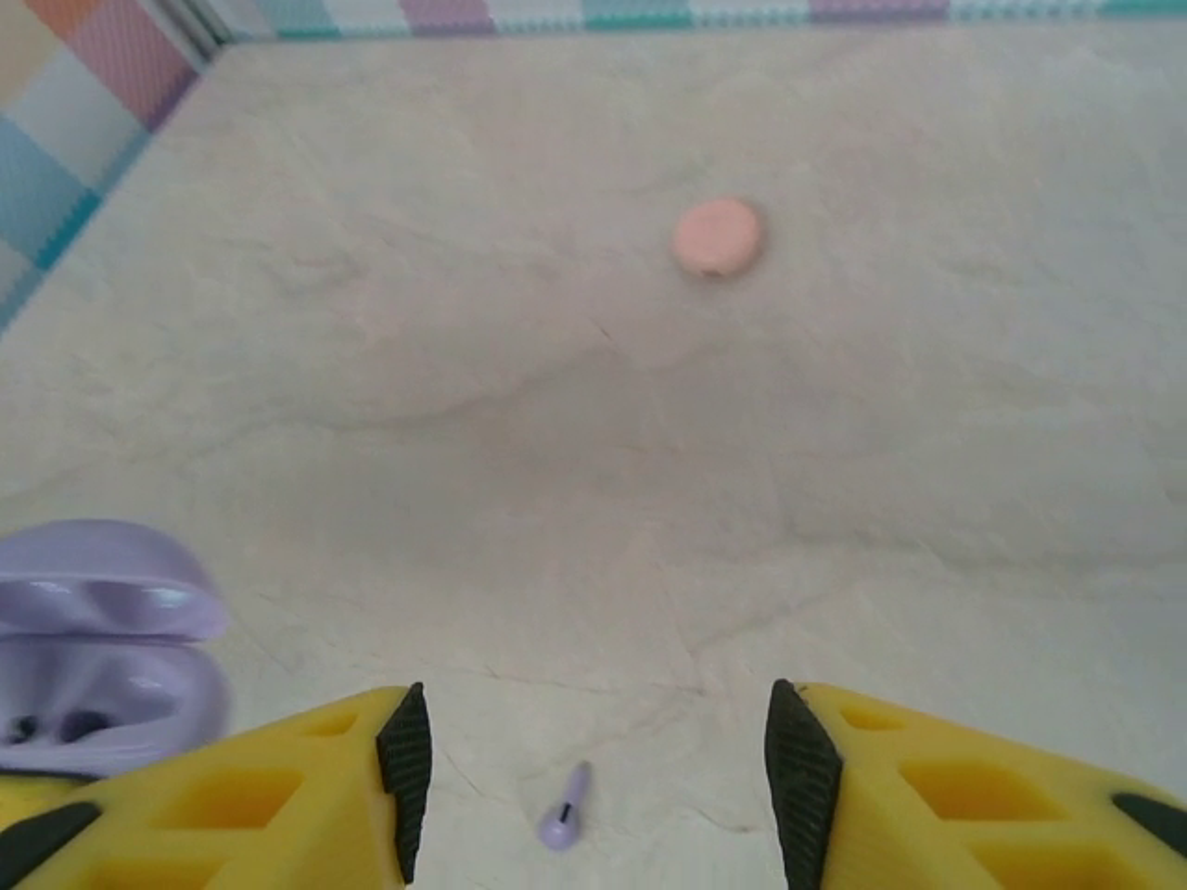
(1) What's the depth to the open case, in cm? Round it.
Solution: The depth is 13 cm.
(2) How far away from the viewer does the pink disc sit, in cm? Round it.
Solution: 40 cm, roughly.
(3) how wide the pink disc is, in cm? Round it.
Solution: Around 5 cm, I'd say.
